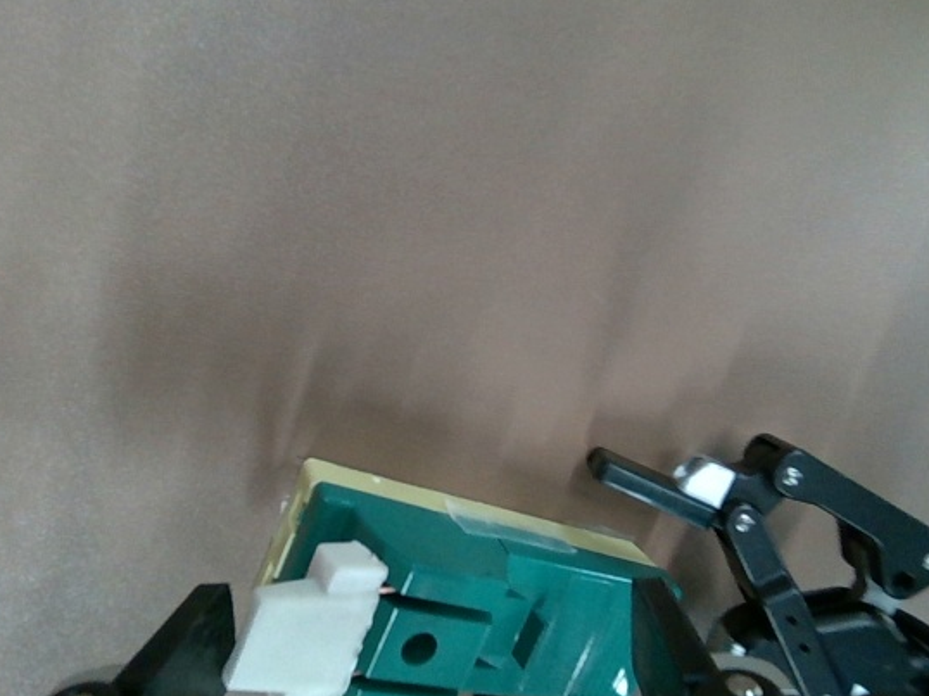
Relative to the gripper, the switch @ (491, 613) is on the right.
